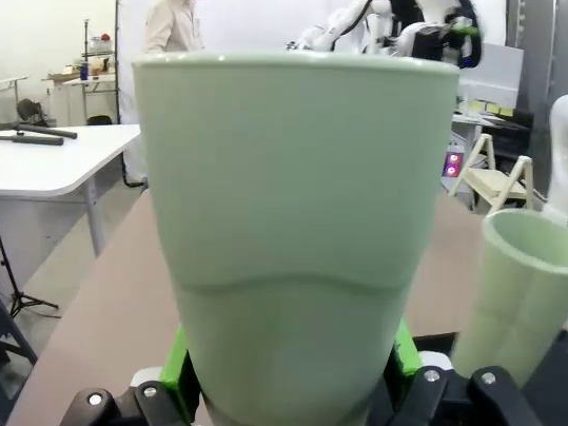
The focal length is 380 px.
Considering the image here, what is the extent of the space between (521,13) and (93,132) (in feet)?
13.837

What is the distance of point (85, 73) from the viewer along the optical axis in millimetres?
3019

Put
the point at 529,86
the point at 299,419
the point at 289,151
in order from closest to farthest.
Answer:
the point at 289,151 < the point at 299,419 < the point at 529,86

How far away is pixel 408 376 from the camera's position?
0.101 meters

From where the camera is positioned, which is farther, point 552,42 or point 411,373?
point 552,42

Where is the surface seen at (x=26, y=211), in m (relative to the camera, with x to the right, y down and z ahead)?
(-1.957, 0.000, 2.454)

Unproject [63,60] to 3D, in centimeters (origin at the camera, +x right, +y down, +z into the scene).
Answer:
(-266.7, -181.0, 381.9)

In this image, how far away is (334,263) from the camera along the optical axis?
0.235ft

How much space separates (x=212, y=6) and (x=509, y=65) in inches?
87.29

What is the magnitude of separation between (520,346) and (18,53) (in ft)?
17.548

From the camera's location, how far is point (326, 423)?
0.102 metres

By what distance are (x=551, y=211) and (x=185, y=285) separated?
714mm

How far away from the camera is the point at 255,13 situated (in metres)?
2.762

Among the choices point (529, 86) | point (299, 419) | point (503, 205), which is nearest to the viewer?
point (299, 419)

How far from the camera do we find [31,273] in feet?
5.878

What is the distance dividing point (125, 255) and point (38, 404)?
0.244 metres

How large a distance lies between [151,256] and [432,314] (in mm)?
344

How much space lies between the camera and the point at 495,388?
8.3 centimetres

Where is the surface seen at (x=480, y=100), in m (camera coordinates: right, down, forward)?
(1.135, -0.647, 1.951)

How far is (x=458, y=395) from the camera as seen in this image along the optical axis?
87 millimetres

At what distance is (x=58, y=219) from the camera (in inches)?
93.92

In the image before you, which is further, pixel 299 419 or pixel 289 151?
pixel 299 419
